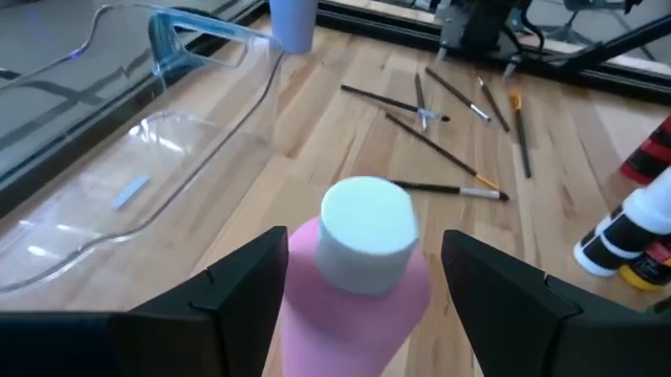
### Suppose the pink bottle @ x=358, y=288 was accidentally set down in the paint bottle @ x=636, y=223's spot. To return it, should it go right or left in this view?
left

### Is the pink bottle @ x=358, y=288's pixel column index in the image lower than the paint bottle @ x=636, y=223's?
yes

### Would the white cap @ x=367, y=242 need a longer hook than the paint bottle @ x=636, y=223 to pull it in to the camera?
no

